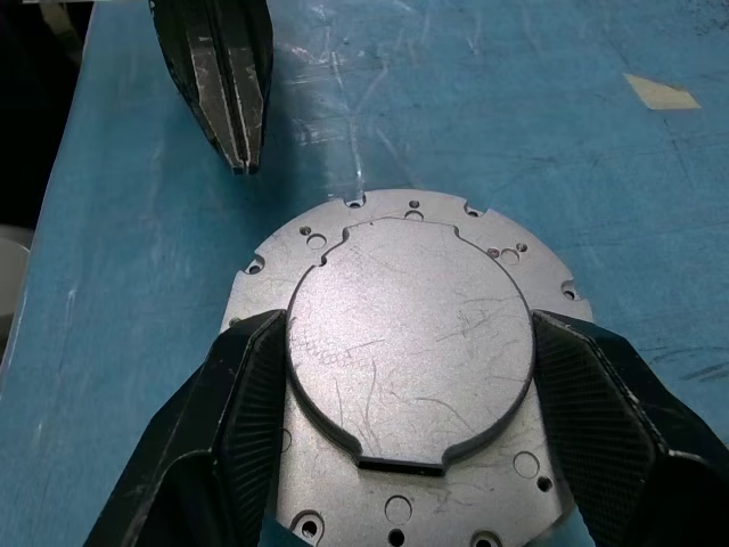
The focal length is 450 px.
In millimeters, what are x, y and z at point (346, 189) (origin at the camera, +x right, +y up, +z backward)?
(-4, 34, -181)

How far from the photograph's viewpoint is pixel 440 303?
99 millimetres

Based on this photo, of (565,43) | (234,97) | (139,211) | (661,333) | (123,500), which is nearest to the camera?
(123,500)

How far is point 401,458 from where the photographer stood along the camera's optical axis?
0.264 ft

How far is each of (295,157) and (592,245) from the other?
0.401 ft

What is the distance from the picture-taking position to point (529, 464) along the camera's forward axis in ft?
0.28

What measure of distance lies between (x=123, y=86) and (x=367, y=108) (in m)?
0.12

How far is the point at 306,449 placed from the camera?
87mm

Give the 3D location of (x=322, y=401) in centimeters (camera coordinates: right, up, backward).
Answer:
(-0.7, -2.4, -8.7)

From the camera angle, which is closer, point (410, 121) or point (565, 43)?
point (410, 121)

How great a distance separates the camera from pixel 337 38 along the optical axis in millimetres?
235

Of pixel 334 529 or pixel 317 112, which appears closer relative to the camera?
pixel 334 529

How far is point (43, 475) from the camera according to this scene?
5.07 inches

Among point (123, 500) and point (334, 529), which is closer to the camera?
point (123, 500)

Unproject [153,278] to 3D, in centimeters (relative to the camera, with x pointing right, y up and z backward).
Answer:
(-7.3, -0.1, -16.2)

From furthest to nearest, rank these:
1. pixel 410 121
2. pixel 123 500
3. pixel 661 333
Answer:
pixel 410 121 → pixel 661 333 → pixel 123 500

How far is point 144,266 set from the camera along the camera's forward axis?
164mm

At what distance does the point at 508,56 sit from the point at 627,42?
6.4cm

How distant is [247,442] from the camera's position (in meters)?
0.07

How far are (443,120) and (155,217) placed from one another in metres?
0.13

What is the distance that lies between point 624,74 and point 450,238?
6.92 inches

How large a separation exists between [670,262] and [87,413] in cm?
20.3

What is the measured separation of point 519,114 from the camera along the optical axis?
202 millimetres
